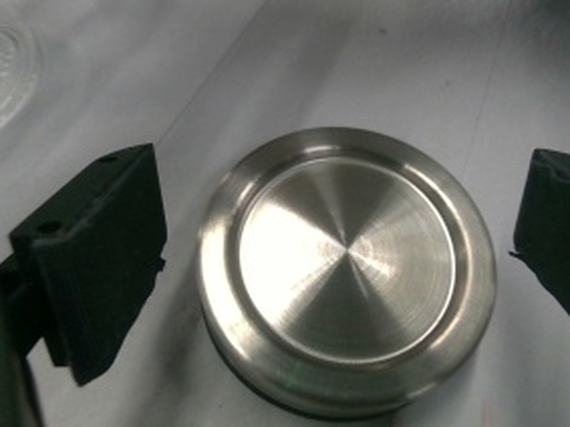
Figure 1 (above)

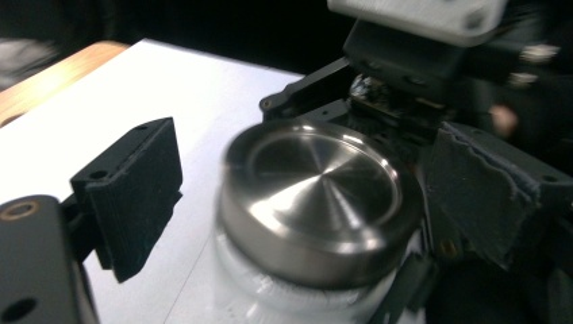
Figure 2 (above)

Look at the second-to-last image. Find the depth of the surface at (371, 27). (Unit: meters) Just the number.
0.17

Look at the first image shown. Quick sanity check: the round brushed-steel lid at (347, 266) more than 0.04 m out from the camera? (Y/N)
Y

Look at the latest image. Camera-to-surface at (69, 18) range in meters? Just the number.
1.21

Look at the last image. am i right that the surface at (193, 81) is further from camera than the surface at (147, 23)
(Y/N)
N

